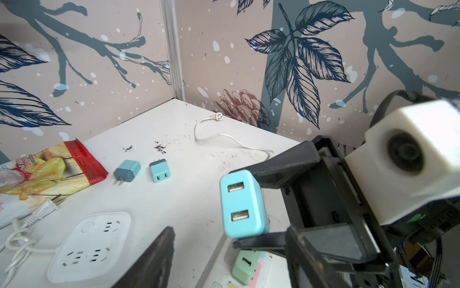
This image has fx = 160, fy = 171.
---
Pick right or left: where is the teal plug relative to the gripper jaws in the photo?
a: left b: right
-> a
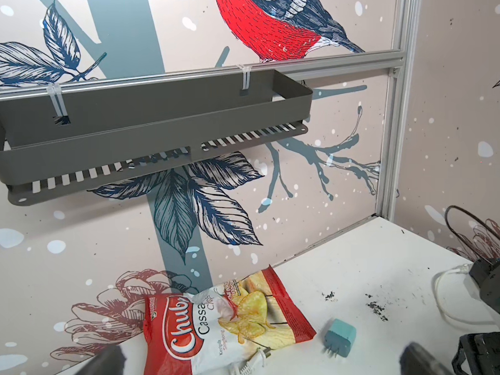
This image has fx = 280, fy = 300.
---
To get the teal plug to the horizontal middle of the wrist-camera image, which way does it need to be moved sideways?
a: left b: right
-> a
